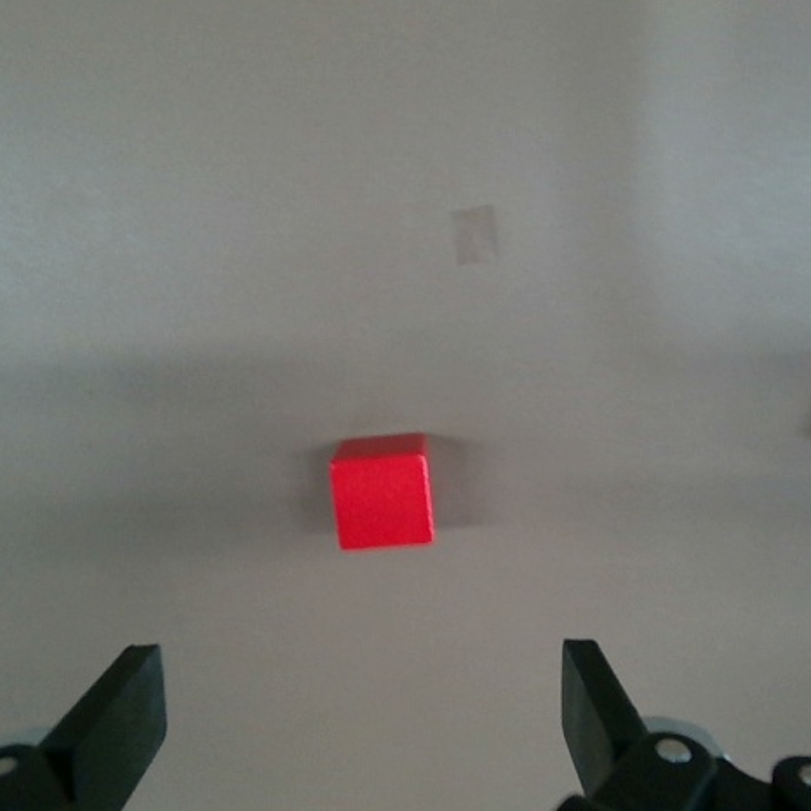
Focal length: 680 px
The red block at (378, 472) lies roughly 181 millimetres from the fingertips.
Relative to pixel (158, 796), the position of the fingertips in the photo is higher.
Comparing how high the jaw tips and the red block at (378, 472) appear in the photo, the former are lower.
